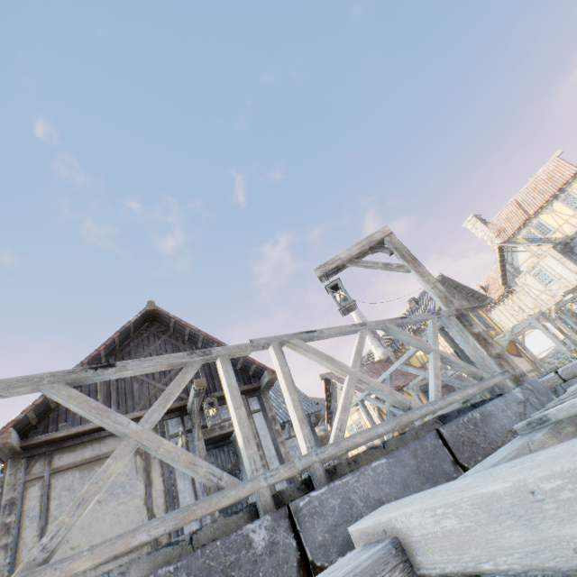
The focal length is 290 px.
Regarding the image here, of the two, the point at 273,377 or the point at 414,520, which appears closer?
the point at 414,520

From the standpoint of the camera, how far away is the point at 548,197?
72.9 ft

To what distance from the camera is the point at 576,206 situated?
21203 mm

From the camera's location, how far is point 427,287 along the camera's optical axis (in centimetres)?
437

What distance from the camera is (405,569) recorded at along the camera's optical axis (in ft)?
3.42

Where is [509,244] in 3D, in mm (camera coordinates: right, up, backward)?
(18448, 3645, -24047)

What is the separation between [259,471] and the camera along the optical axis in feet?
5.98

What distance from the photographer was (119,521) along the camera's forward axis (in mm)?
5793

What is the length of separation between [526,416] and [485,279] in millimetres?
31932

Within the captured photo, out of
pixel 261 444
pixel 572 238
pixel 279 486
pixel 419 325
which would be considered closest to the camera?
pixel 279 486

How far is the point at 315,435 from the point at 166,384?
8.95m

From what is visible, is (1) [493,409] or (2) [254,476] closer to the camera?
(2) [254,476]

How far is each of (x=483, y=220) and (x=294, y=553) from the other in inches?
1363

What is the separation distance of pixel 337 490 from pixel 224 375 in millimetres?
1076

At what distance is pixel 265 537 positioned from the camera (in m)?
1.55

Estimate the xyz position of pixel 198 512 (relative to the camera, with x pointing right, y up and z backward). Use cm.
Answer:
(-49, -122, -157)

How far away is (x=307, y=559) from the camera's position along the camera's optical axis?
1.55 meters

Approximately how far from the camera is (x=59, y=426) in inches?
248

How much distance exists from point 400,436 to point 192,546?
5.62ft

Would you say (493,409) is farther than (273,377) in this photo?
No

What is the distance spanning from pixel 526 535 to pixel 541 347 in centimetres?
3246

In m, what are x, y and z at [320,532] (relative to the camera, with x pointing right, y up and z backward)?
(0.18, -1.39, -1.65)

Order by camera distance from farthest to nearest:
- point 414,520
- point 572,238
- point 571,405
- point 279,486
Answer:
point 572,238, point 279,486, point 571,405, point 414,520
